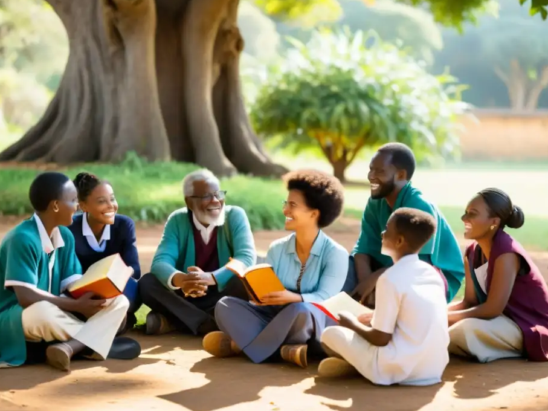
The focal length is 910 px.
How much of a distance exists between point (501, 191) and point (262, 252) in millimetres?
4381

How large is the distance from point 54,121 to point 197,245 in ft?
35.0

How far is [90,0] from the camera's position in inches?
589

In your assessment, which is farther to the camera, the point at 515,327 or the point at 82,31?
the point at 82,31

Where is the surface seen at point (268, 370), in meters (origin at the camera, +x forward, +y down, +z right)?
(5.05, 0.92, -0.03)

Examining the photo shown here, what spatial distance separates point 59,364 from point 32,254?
0.61 meters

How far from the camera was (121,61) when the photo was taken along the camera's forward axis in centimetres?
1459

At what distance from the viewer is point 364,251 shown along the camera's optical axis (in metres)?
6.05

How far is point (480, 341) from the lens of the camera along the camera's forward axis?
17.0 feet

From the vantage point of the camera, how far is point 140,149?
1426 cm

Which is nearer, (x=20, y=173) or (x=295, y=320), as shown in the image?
(x=295, y=320)

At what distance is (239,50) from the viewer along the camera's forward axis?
636 inches

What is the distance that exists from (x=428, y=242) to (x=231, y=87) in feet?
36.8

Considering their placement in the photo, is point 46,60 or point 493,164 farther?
point 46,60

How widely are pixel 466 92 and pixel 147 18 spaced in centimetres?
3535

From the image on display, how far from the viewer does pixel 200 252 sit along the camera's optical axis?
19.7 feet

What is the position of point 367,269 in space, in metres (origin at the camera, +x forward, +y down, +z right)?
(5.97, 0.42, 0.62)

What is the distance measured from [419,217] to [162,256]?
6.40 ft

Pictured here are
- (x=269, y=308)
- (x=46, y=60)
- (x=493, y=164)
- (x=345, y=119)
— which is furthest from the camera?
(x=46, y=60)

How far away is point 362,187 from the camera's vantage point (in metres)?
20.0

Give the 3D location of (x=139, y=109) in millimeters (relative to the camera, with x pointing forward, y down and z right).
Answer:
(14224, -1503, -2115)

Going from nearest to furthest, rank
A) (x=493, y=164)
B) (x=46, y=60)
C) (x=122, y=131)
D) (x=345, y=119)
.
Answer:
1. (x=122, y=131)
2. (x=345, y=119)
3. (x=493, y=164)
4. (x=46, y=60)

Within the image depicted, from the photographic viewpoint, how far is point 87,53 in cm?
1516
